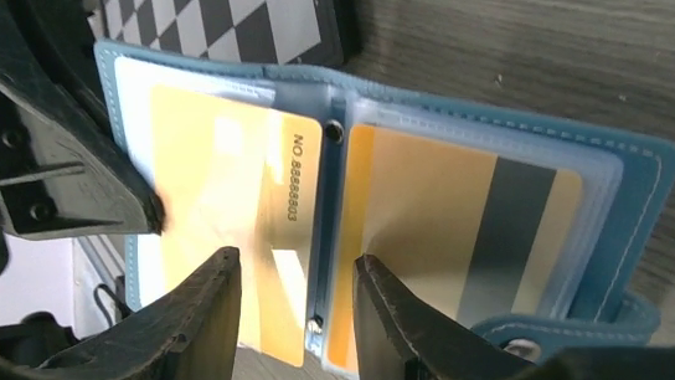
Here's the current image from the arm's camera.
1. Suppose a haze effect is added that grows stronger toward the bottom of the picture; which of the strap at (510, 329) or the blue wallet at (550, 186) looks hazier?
The strap
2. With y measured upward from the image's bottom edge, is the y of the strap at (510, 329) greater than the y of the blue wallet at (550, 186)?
No
